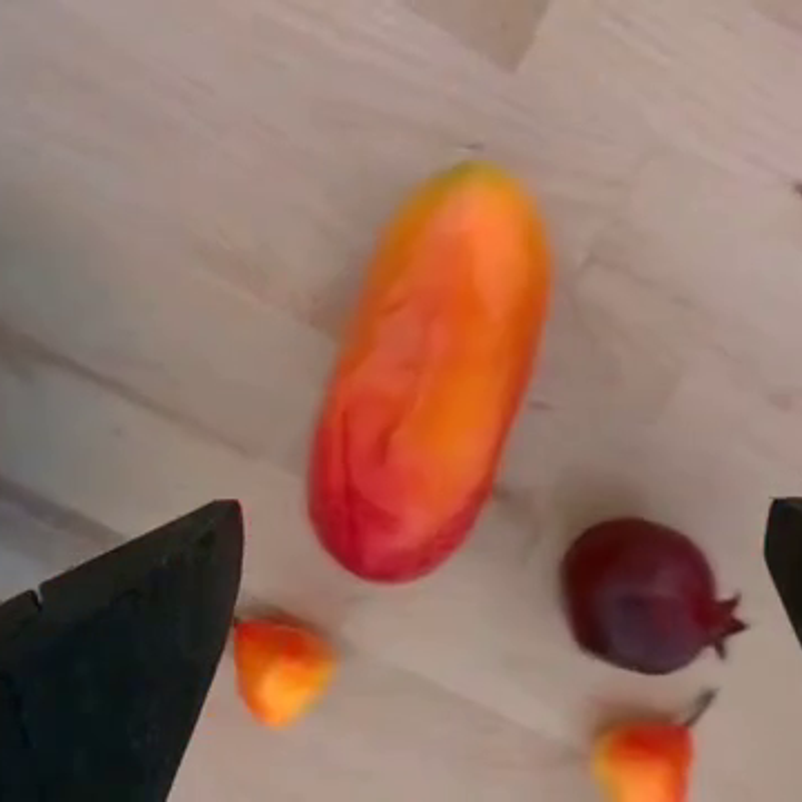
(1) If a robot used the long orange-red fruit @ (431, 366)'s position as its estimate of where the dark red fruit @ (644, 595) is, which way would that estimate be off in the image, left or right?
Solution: left
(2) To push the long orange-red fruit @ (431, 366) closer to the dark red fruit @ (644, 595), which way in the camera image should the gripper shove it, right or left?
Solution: right
